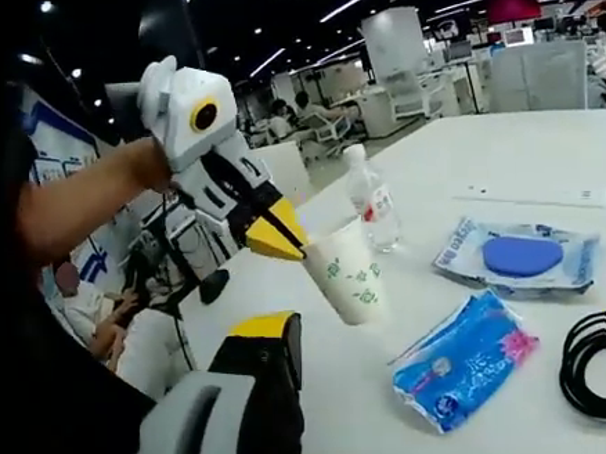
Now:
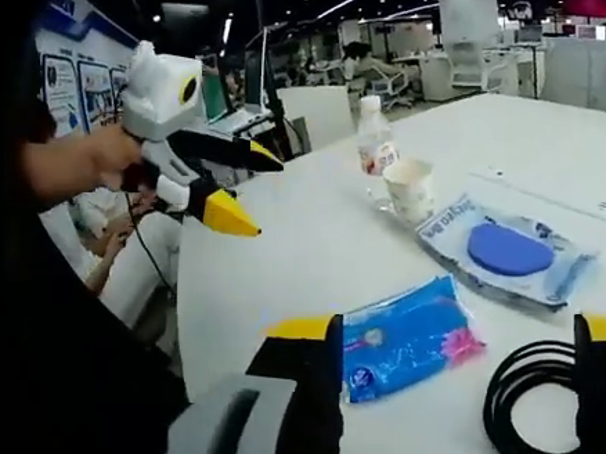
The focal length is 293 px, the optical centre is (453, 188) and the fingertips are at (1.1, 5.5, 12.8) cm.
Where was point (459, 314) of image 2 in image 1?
[508, 320]
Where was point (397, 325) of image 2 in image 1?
[458, 349]
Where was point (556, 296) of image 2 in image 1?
[581, 279]
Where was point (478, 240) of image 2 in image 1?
[491, 254]
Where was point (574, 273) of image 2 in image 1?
[587, 256]
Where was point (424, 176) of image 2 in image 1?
[414, 210]
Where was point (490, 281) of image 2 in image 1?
[519, 285]
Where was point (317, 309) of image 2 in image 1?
[366, 360]
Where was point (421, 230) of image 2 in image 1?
[436, 260]
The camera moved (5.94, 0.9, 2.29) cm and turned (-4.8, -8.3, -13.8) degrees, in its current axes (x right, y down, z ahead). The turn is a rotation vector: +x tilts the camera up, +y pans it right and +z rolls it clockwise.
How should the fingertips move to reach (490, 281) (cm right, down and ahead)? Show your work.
Match in image 1: (519, 285)
Lens distortion: small
With the camera's turn undone = (519, 285) rotated by (4.8, 8.3, 13.8) degrees = (540, 280)
Shift in x = 540 − 490 = 50 px
Pixels from centre = 540 − 453 = 87 px
Depth = (focal length × move right − pixels from centre × move ahead) ÷ shift = (293 × 5.94 − 87 × 2.29) ÷ 50 = (1740.42 − 199.23) ÷ 50 = 1541.19 ÷ 50 = 30.8 cm
Right of the camera ≈ 4.0 cm
Down from the camera ≈ 10.2 cm
Offset = (right, down, depth) − fingertips = (4.0, 10.2, 30.8) − (1.1, 5.5, 12.8) = (2.9, 4.7, 18.0) cm
Would the fingertips close on that exact spot? no
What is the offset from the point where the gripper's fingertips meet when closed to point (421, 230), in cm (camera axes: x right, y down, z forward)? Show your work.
Match in image 1: (436, 260)
Lens distortion: small
With the camera's turn undone = (436, 260) rotated by (4.8, 8.3, 13.8) degrees = (465, 234)
Shift in x = 465 − 421 = 44 px
Pixels from centre = 465 − 453 = 12 px
Depth = (focal length × move right − pixels from centre × move ahead) ÷ shift = (293 × 5.94 − 12 × 2.29) ÷ 44 = (1740.42 − 27.48) ÷ 44 = 1712.94 ÷ 44 = 38.9 cm
Right of the camera = (x − centre x) × depth ÷ focal length = (421 − 453) × 38.9 ÷ 293 = -4.2 cm
Down from the camera = (y − centre y) × depth ÷ focal length = (230 − 188) × 38.9 ÷ 293 = 5.6 cm
Offset = (right, down, depth) − fingertips = (-4.2, 5.6, 38.9) − (1.1, 5.5, 12.8) = (-5.3, 0.1, 26.1) cm
Would the fingertips close on that exact spot? no
